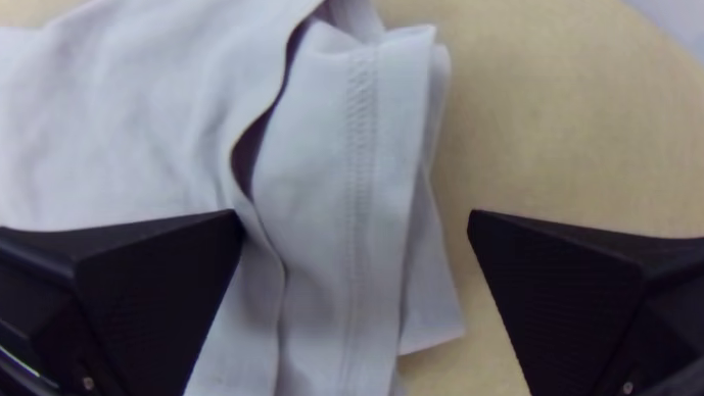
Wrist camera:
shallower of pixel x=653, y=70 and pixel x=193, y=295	Pixel x=193, y=295
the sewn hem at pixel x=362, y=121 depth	9.4 cm
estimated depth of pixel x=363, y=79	9.2 cm
